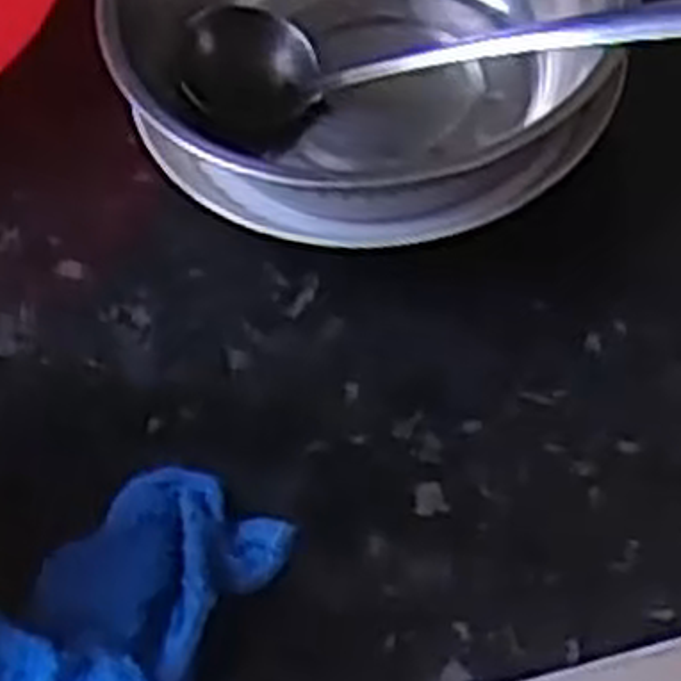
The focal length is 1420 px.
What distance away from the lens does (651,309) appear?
1.782 feet

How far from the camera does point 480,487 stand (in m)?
0.51

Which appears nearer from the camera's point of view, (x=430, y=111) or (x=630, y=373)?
(x=630, y=373)

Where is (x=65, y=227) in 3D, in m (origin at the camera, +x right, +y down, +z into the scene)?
(-0.114, -0.047, 0.590)

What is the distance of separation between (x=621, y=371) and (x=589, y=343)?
0.054 feet

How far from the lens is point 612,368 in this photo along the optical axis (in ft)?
1.74

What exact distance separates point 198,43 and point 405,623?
0.835 ft

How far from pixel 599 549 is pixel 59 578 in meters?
0.18

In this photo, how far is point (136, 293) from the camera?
22.39 inches

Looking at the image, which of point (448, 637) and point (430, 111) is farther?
point (430, 111)

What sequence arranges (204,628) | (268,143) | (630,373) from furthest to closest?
(268,143) → (630,373) → (204,628)

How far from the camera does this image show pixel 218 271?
56.9 cm

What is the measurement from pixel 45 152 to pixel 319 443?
19.8cm

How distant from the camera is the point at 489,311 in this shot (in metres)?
0.54

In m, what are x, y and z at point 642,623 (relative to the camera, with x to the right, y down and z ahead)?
(0.100, 0.093, 0.473)

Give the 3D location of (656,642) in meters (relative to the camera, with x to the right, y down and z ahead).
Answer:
(0.104, 0.099, 0.469)

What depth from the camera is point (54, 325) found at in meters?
0.56

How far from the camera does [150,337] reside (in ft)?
1.83

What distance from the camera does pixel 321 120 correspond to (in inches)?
23.44

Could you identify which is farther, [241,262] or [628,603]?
[241,262]

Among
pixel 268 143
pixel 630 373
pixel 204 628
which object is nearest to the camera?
pixel 204 628

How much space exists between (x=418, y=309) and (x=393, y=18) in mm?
158
